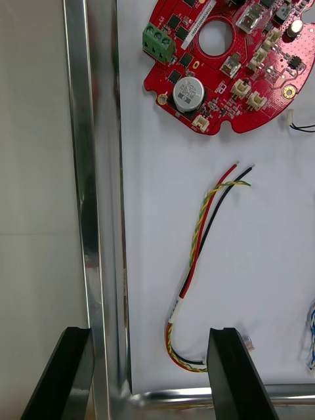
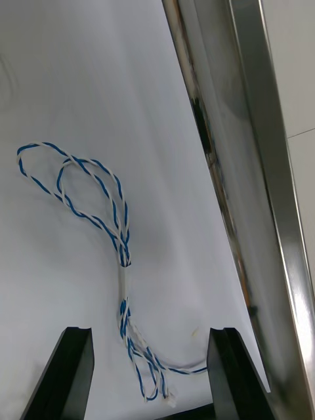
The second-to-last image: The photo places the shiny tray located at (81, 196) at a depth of 5 in.
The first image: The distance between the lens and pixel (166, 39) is 5 in.
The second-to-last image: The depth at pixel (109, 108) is 6 in.
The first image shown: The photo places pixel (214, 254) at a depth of 7 in.
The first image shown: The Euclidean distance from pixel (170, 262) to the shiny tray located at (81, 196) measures 3 in.
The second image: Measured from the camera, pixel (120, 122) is 5 in away.
